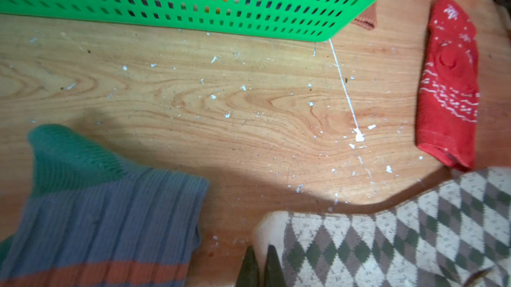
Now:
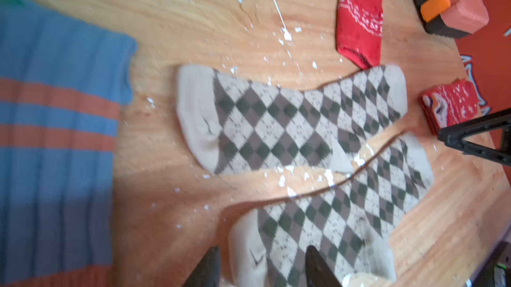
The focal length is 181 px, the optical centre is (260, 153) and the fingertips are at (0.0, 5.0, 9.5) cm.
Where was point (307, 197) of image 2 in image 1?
out of view
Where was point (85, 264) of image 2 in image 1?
out of view
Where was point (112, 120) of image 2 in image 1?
[180, 281]
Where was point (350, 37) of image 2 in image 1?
[436, 133]
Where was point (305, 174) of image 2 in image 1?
out of view
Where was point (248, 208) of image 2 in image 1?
out of view
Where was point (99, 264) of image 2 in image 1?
out of view
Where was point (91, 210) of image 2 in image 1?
out of view
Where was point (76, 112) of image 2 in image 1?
[151, 286]
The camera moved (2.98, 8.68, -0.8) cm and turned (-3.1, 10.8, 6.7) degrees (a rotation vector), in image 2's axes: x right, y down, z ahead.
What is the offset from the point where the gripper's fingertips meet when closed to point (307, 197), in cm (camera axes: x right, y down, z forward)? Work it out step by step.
In image 1: out of view, so can't triangulate
Depth by eye ≈ 16.7 cm
Right of the camera ≈ 4.4 cm
Down from the camera ≈ 3.8 cm
Offset = (right, down, depth) - fingertips = (4.4, 3.8, 16.7) - (0.0, 5.0, 9.5) = (4.4, -1.2, 7.2) cm
Between the fingers? no
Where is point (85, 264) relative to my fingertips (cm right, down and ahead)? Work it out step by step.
In image 1: out of view, so can't triangulate
Depth by eye ≈ 9.2 cm
Right of the camera ≈ -9.0 cm
Down from the camera ≈ 5.3 cm
Offset = (right, down, depth) - fingertips = (-9.0, 5.3, 9.2) - (0.0, 5.0, 9.5) = (-9.0, 0.3, -0.3) cm
Between the fingers? no
